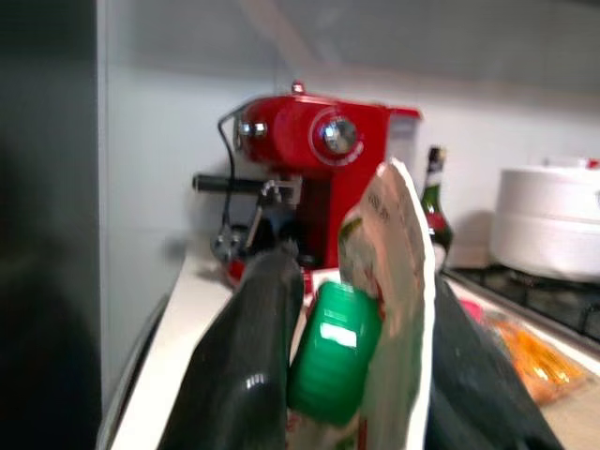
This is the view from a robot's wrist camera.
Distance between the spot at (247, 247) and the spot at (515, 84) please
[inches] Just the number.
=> 28.3
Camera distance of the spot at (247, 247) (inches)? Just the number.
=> 20.7
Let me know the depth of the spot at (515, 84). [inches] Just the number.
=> 32.9
